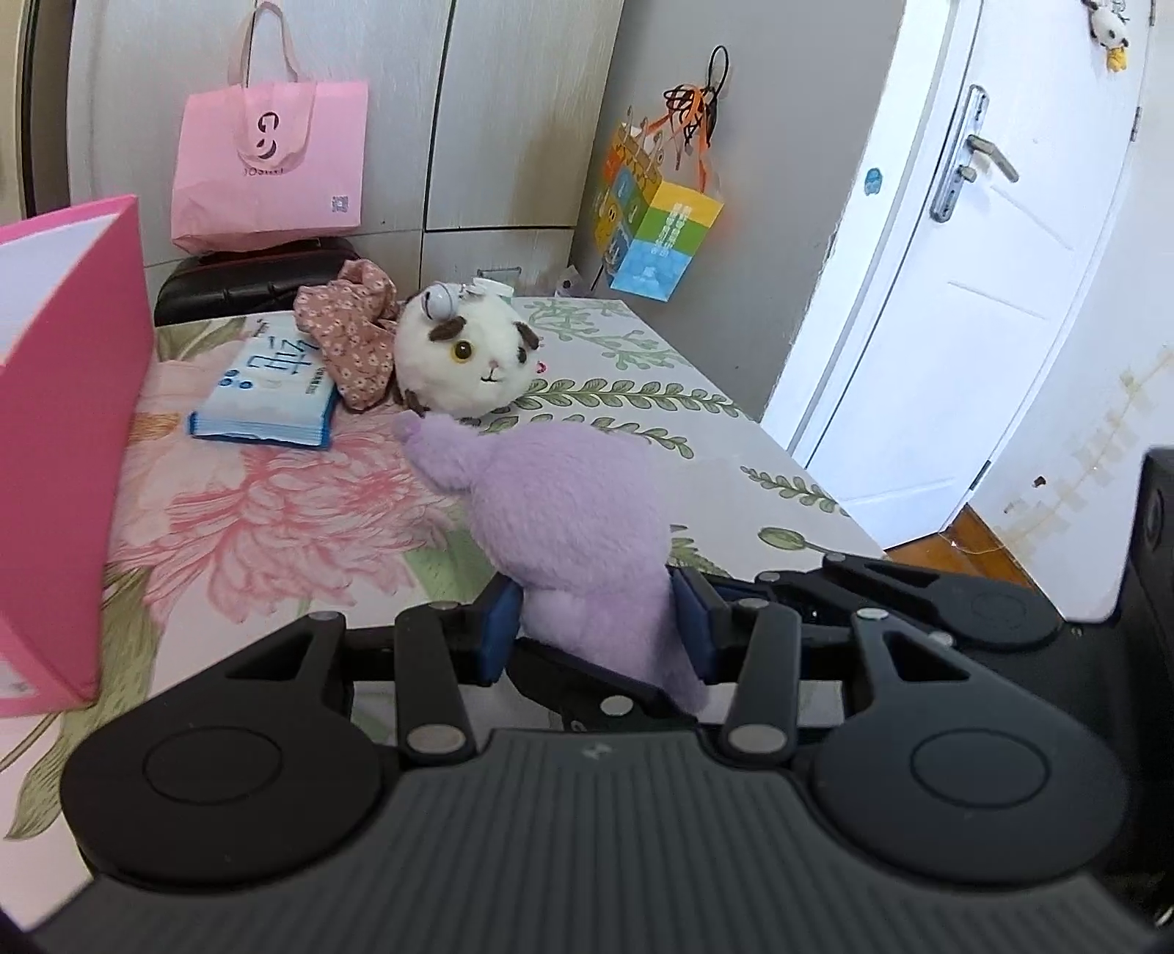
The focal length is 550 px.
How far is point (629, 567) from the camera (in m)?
0.14
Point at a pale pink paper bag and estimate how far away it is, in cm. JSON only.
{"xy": [272, 158], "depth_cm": 64.1}
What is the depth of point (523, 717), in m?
0.18
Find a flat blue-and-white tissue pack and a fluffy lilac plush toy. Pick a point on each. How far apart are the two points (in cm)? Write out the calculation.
Flat blue-and-white tissue pack: pixel (268, 397), depth ≈ 24.8 cm
Fluffy lilac plush toy: pixel (569, 525), depth ≈ 13.8 cm
Gap in the image plane ≈ 16.9 cm
Depth gap = 24.8 − 13.8 = 11.0 cm
Total distance = √(gap in the image plane² + depth gap²) = √(16.9² + 11.0²) = 20.2 cm
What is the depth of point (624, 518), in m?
0.14
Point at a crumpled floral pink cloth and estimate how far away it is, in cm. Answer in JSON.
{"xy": [353, 331], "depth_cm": 27.1}
